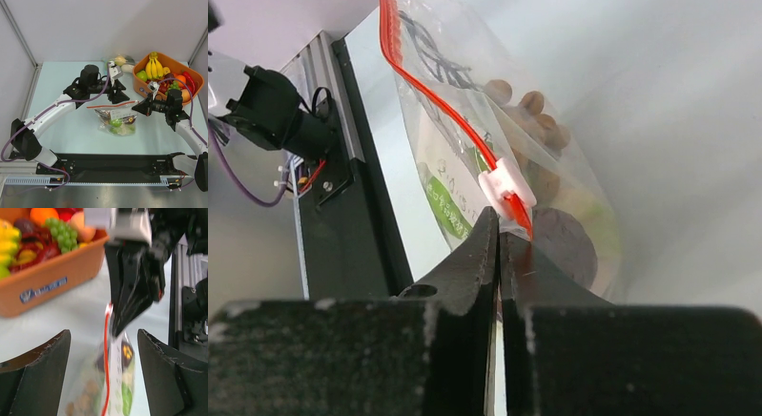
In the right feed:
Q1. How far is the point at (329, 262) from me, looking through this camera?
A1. Looks like 0.491 m.

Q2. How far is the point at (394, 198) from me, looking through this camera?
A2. Looks like 0.499 m.

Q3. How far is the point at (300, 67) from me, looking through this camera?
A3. Looks like 0.724 m.

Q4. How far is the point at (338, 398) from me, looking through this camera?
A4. Looks like 0.039 m.

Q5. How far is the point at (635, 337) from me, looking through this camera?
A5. Looks like 0.039 m.

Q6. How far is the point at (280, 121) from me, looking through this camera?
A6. Looks like 0.487 m.

